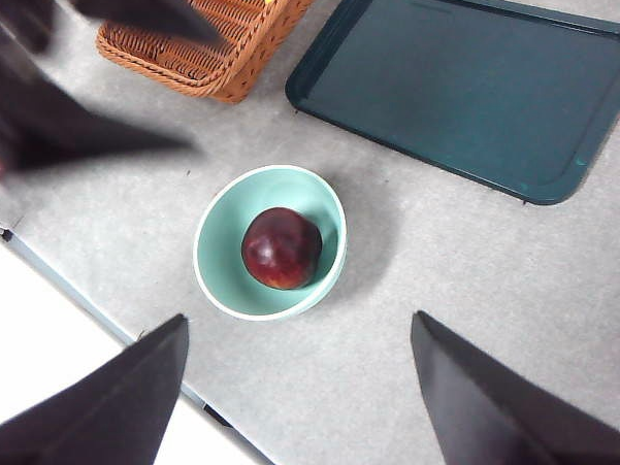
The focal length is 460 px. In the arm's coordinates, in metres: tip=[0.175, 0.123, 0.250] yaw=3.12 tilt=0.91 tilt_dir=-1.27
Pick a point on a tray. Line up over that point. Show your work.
Tray: pixel (465, 85)
Going straight down, the gripper lands at: (420, 407)
Gap right in the picture: about 0.065 m
Gap up in the picture: about 0.247 m
Picture right, in the arm's axes = (cos(yaw), sin(yaw)) = (cos(3.12), sin(3.12)) = (-1.000, 0.022)
Picture up, in the arm's axes = (-sin(yaw), cos(yaw)) = (-0.022, -1.000)
Move = gap right * picture right + gap up * picture up = 0.065 * (-1.000, 0.022) + 0.247 * (-0.022, -1.000) = (-0.070, -0.246) m
Target = tip + move = (0.175, 0.123) + (-0.070, -0.246) = (0.105, -0.123) m
Distance to move = sqrt((-0.070)^2 + (-0.246)^2) = 0.256 m
Already lined up (within 0.02 m)? 0.256 >= 0.02, so no
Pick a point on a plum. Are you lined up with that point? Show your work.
Plum: pixel (282, 246)
Going straight down, the gripper lands at: (420, 407)
Gap right in the picture: about -0.078 m
Gap up in the picture: about 0.101 m
Picture right, in the arm's axes = (cos(yaw), sin(yaw)) = (cos(3.12), sin(3.12)) = (-1.000, 0.022)
Picture up, in the arm's axes = (-sin(yaw), cos(yaw)) = (-0.022, -1.000)
Move = gap right * picture right + gap up * picture up = -0.078 * (-1.000, 0.022) + 0.101 * (-0.022, -1.000) = (0.076, -0.103) m
Target = tip + move = (0.175, 0.123) + (0.076, -0.103) = (0.251, 0.020) m
Distance to move = sqrt(0.076^2 + (-0.103)^2) = 0.128 m
Lined up (within 0.02 m)? 0.128 >= 0.02, so no
